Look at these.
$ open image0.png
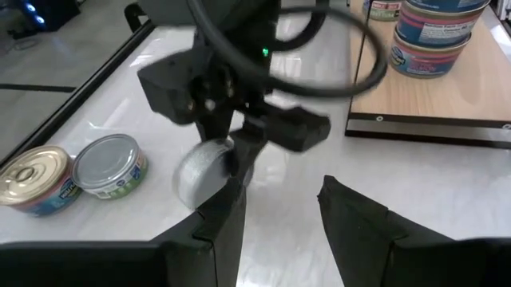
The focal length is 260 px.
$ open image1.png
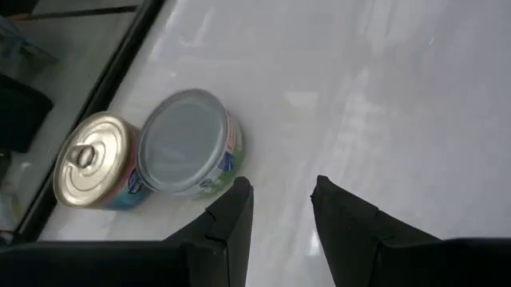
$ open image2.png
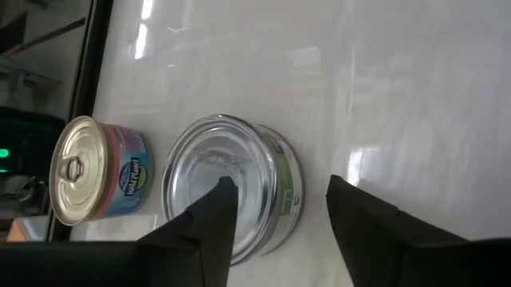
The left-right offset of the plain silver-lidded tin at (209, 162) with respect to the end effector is 3.5 cm left.
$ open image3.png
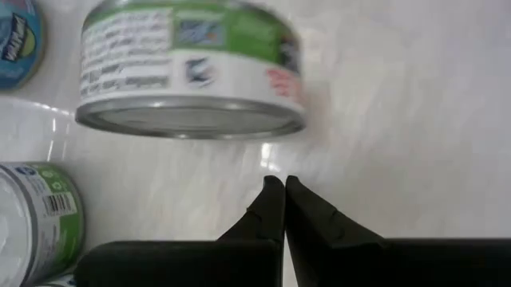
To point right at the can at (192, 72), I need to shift 2.6 cm left and 5.1 cm up.
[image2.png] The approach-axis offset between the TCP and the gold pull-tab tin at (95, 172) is 7.4 cm.
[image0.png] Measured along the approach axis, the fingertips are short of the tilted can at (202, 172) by 10.6 cm.
